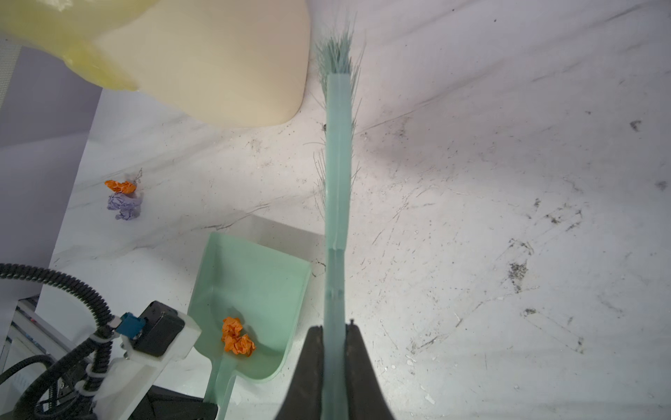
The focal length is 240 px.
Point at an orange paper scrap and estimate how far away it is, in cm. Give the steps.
Pixel: (238, 344)
Edges: (223, 320), (243, 354)
Size in pixels = sqrt((243 - 223)**2 + (354 - 320)**2) = 39 px
Real size ~ 4.6 cm
Depth = focal length * real size / size in pixels = 240 * 4.6 / 39 = 28.3 cm
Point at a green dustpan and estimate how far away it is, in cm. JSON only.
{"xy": [252, 280], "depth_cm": 30.0}
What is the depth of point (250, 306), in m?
0.302
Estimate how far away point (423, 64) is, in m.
0.291
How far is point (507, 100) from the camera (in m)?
0.259
